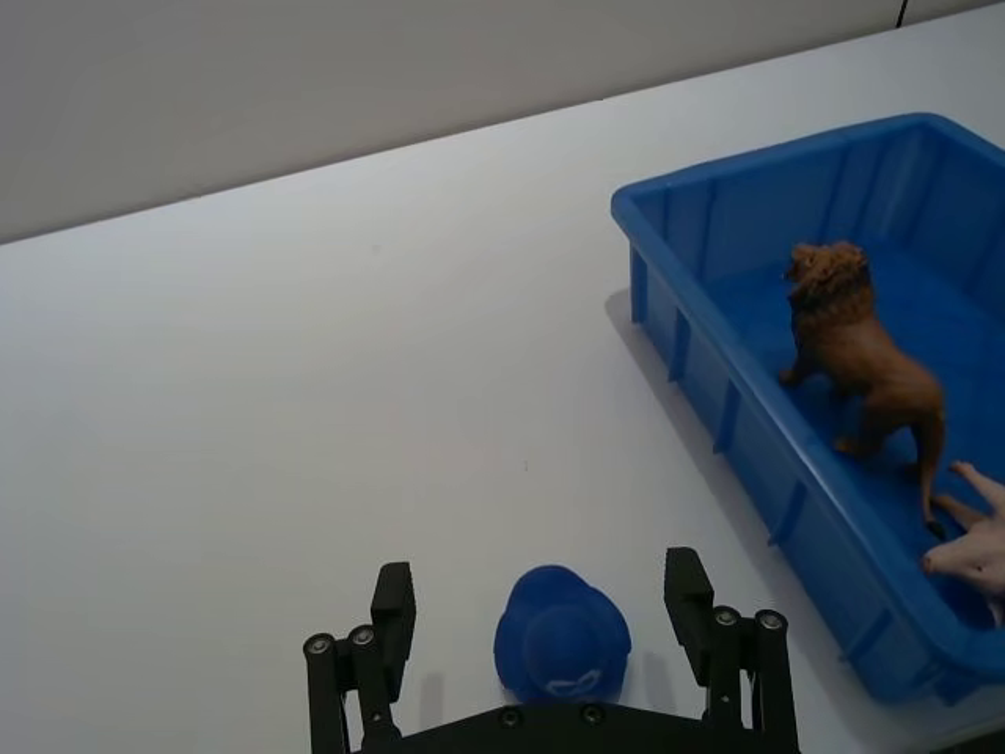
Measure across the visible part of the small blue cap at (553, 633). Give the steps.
True size ~ 4.4 cm
Edge pixels: (495, 633), (628, 633)
Apparent size = 628 - 495 = 133 px
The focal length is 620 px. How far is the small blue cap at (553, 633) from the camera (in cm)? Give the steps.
Distance = focal length * true size / apparent size = 620 * 4.4 / 133 = 20.5 cm
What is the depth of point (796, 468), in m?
0.186
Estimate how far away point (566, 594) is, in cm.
21.6
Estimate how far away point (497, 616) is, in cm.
23.5
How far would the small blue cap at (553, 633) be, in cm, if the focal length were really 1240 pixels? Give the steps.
Distance = focal length * true size / apparent size = 1240 * 4.4 / 133 = 41.0 cm
